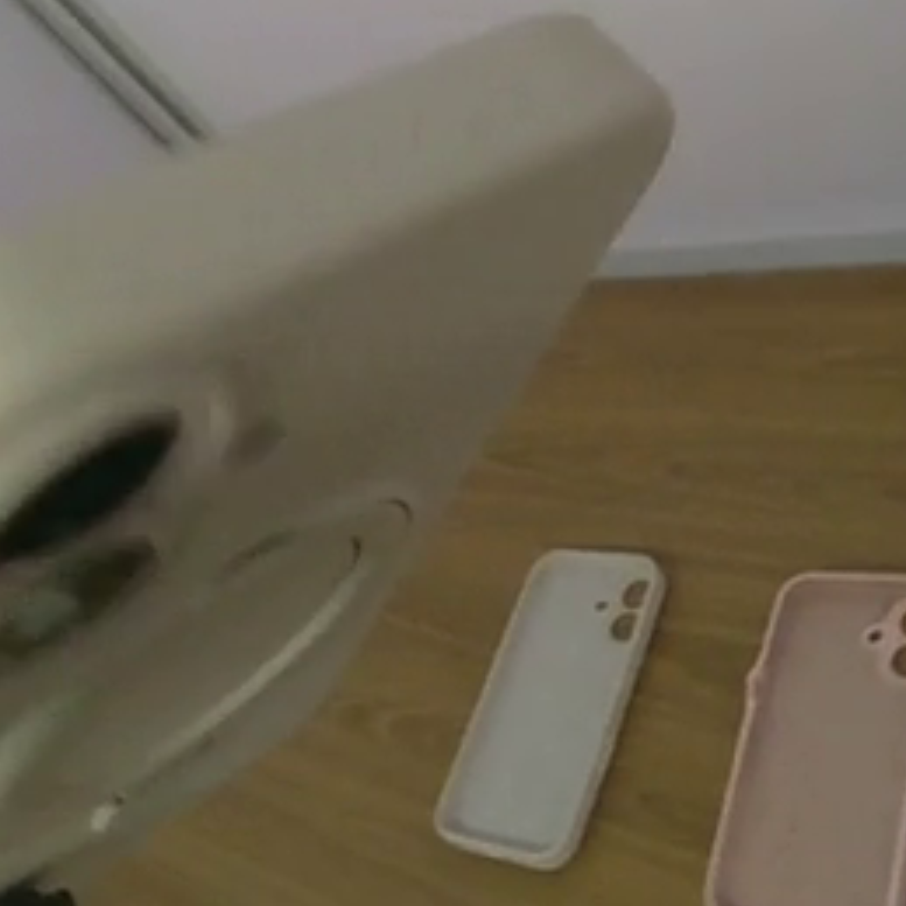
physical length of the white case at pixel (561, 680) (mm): 154
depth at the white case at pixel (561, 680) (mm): 645
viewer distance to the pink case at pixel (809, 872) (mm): 514
